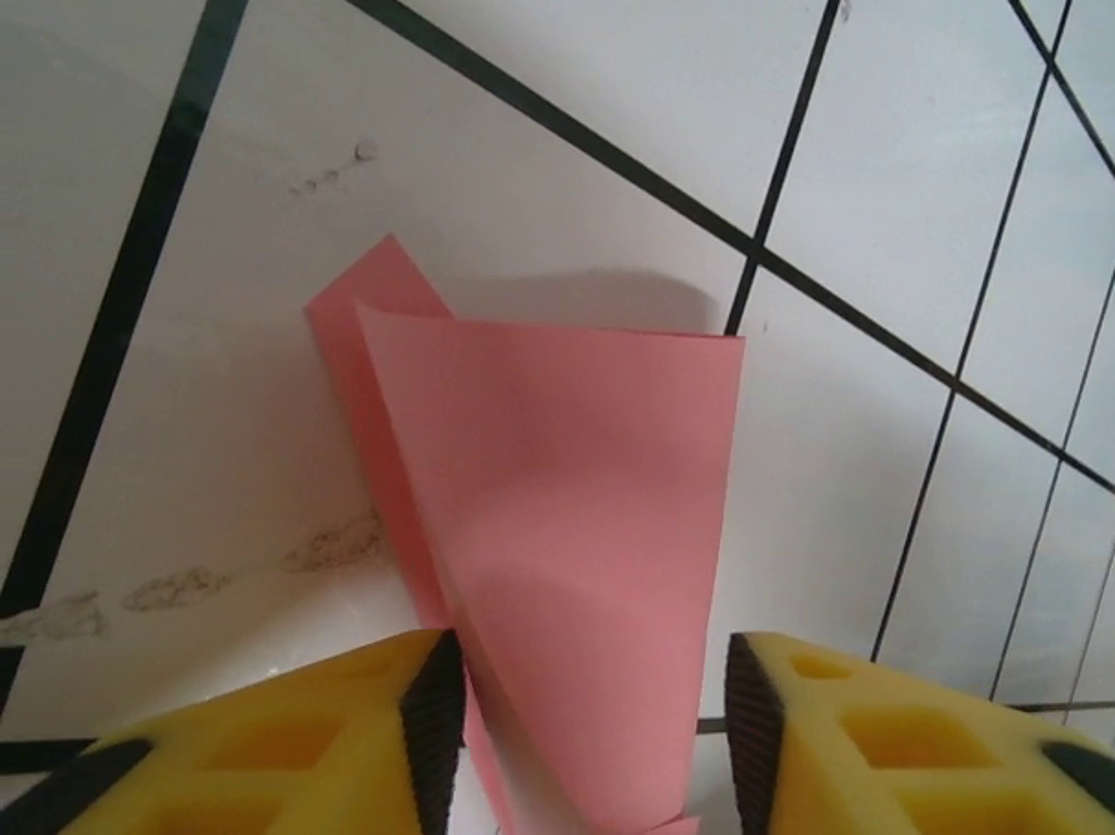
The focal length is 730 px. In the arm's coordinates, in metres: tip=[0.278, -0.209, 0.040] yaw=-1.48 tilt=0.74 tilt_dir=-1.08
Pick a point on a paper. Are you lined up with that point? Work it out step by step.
Paper: at (548, 476)
Where the gripper would land if it went straight down: (488, 593)
Error right in the picture ≈ 0.011 m
Error up in the picture ≈ 0.017 m
Picture right, in the arm's axes = (cos(yaw), sin(yaw)) = (cos(-1.48), sin(-1.48)) = (0.091, -0.996)
Picture up, in the arm's axes = (-sin(yaw), cos(yaw)) = (0.996, 0.091)
Move = error right × picture right + error up × picture up = 0.011 × (0.091, -0.996) + 0.017 × (0.996, 0.091) = (0.018, -0.009) m
New position = tip + move = (0.278, -0.209) + (0.018, -0.009) = (0.296, -0.218) m
Length of the move = √(0.018² + (-0.009)²) = 0.02012 m
Lined up (within 0.02 m)? 0.02012 ≥ 0.02, so no
